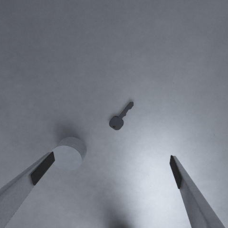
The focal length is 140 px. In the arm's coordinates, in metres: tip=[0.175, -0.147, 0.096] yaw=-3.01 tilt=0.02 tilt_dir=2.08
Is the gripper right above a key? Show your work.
Key: at (119, 119)
Spot straight below the gripper: (121, 116)
Offset right in the image ≈ -0.004 m
Offset up in the image ≈ -0.006 m
Image right, in the arm's axes = (cos(yaw), sin(yaw)) = (cos(-3.01), sin(-3.01)) = (-0.991, -0.131)
Image up, in the arm's axes = (-sin(yaw), cos(yaw)) = (0.131, -0.991)
Move = offset right × image right + offset up × image up = -0.004 × (-0.991, -0.131) + (-0.006) × (0.131, -0.991) = (0.003, 0.006) m
Target = tip + move = (0.175, -0.147) + (0.003, 0.006) = (0.178, -0.141) m
Length of the move = √(0.003² + 0.006²) = 0.007 m
Lined up (within 0.02 m)? 0.007 < 0.02, so yes
